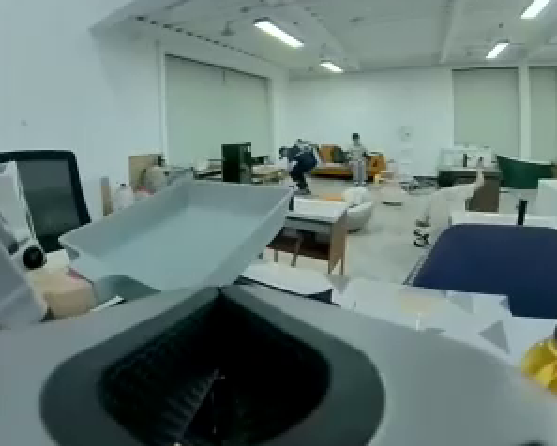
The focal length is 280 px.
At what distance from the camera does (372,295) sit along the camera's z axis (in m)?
0.46

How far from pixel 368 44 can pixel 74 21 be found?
4.61 metres

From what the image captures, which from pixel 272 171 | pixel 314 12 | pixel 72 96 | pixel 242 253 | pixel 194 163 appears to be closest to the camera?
pixel 242 253

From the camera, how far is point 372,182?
6.05 metres

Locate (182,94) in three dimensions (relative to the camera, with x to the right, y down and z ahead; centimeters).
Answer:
(-151.7, -204.5, 403.8)

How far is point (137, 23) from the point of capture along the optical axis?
109.37 inches

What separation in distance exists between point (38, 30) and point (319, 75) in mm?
5693

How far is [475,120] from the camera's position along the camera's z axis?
509.4cm

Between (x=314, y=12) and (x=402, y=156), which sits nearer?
(x=314, y=12)

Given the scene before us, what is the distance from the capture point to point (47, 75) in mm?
2093

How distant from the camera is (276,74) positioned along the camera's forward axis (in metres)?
5.88

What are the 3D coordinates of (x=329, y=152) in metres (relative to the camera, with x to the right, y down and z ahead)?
(1.212, -1.599, 6.523)

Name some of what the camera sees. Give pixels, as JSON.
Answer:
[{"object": "pan", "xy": [184, 229]}]

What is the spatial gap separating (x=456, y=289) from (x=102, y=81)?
3729mm

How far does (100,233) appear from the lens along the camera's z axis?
28.6cm

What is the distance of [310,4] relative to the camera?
2.78 meters

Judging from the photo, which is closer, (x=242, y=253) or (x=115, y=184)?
(x=242, y=253)

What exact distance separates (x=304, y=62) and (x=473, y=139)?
3995 mm
